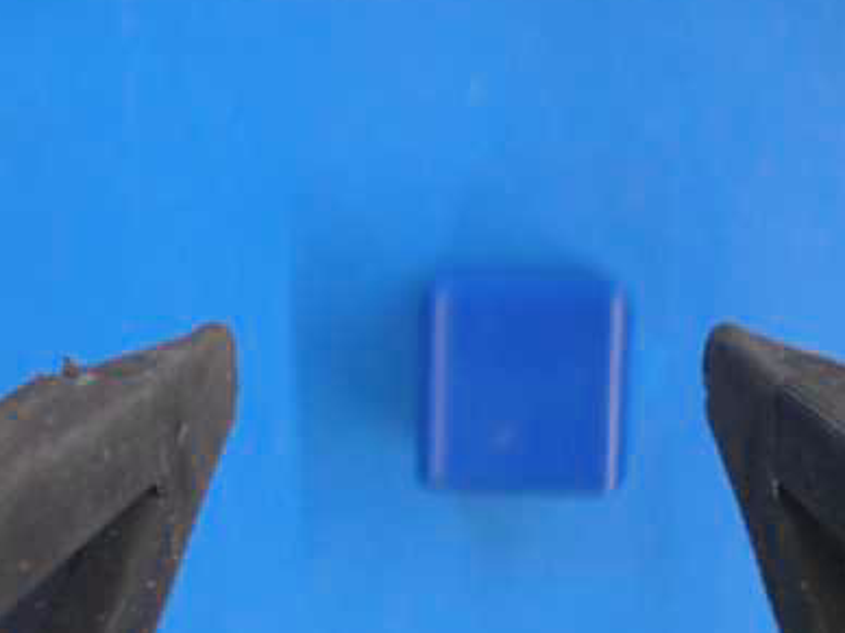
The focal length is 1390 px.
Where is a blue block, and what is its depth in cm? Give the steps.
Pixel: (525, 381)
Edges: (418, 378), (625, 382)
Apparent size = sqrt((625 - 418)^2 + (382 - 378)^2) = 207 px
True size ≈ 4.0 cm
Depth = focal length * true size / apparent size = 1390 * 4.0 / 207 = 26.9 cm
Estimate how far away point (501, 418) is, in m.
0.266
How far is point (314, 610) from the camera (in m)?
0.307
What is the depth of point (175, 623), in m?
0.307
